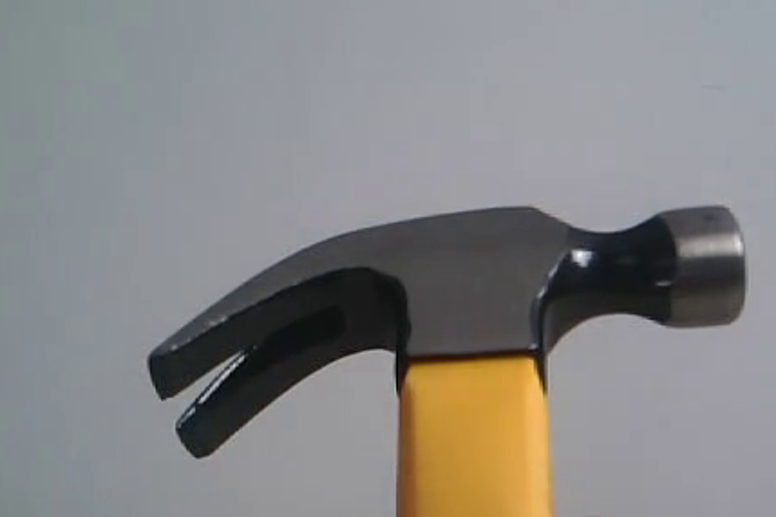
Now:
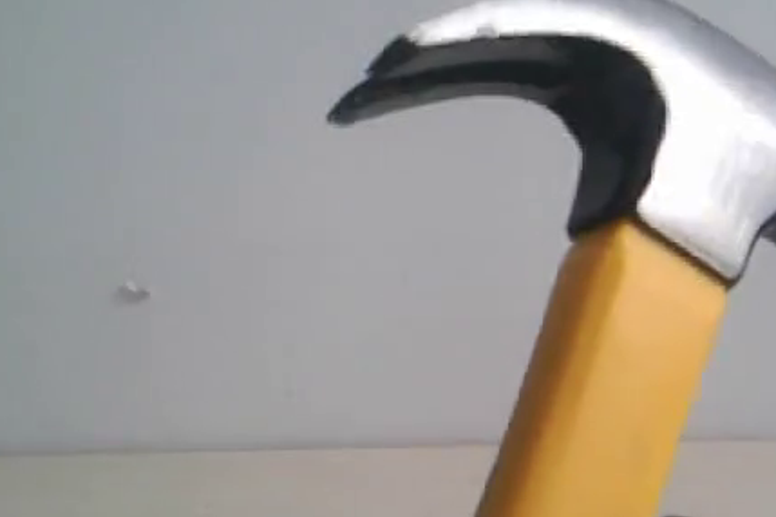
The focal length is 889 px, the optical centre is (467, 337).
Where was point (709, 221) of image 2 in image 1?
moved
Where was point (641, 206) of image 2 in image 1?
moved
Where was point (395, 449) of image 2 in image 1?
out of view
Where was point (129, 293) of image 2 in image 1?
out of view
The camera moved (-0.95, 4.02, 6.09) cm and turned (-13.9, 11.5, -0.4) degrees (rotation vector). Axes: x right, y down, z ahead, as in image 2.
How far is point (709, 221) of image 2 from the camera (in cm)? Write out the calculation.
Same point in image 1: it moved, so can't triangulate
Depth by eye: about 12.2 cm
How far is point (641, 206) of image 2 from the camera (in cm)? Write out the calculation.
Same point in image 1: it moved, so can't triangulate
Depth by eye: about 11.7 cm
